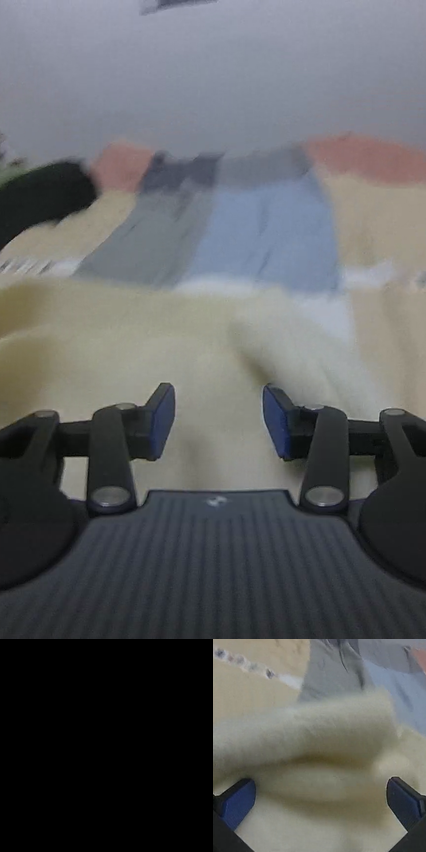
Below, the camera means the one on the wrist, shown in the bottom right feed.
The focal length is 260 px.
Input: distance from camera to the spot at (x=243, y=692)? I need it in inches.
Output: 13.4
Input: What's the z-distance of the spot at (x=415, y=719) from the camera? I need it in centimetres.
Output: 48.4
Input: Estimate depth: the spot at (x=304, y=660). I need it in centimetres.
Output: 48.3
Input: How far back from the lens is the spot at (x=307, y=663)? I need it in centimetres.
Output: 47.8
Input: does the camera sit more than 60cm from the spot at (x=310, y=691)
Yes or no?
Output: No
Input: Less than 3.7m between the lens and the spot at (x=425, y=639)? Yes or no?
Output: Yes
